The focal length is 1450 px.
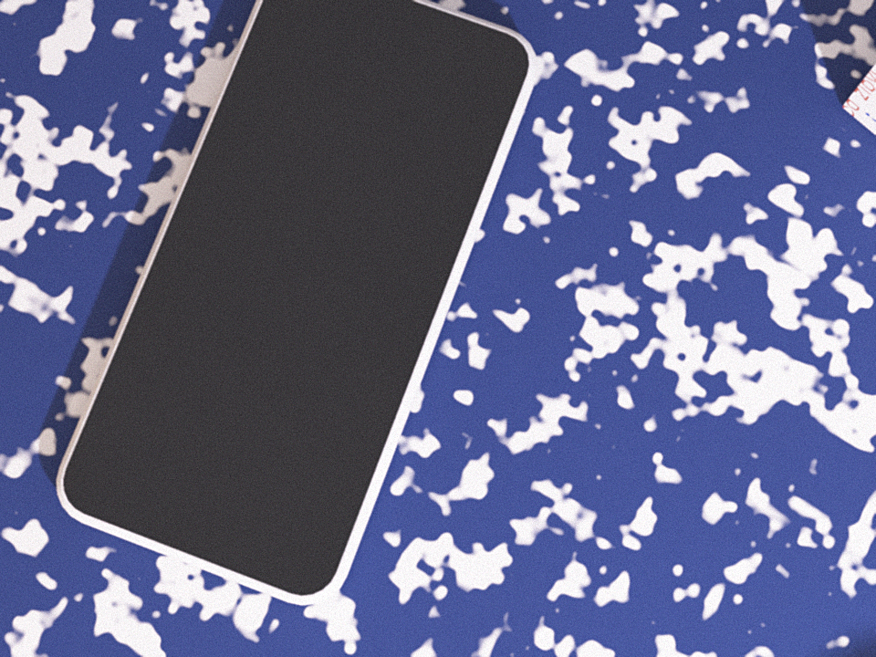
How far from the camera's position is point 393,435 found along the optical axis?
14.05 inches

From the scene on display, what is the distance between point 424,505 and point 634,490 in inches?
2.07

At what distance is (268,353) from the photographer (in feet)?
1.183

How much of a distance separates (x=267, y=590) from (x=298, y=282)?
0.077 metres

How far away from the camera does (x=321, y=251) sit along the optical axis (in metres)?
0.365

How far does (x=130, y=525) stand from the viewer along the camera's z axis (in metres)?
0.353

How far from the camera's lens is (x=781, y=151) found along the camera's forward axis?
377mm

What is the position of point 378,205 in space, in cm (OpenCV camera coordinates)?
(-1.5, -3.1, 36.7)

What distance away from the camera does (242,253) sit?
1.198 feet

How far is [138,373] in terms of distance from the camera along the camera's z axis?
0.360 meters

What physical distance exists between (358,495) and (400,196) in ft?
0.250

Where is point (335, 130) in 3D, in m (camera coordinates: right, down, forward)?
(-0.026, -0.051, 0.371)

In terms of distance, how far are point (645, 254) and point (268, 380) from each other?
0.102 m

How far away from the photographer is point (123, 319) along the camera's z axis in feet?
1.193

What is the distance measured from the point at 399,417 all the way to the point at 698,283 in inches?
3.32

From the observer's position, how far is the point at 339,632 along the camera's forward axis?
1.167 feet

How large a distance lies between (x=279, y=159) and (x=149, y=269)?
4.3cm

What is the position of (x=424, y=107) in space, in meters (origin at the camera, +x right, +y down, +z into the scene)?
(-0.003, -0.057, 0.372)
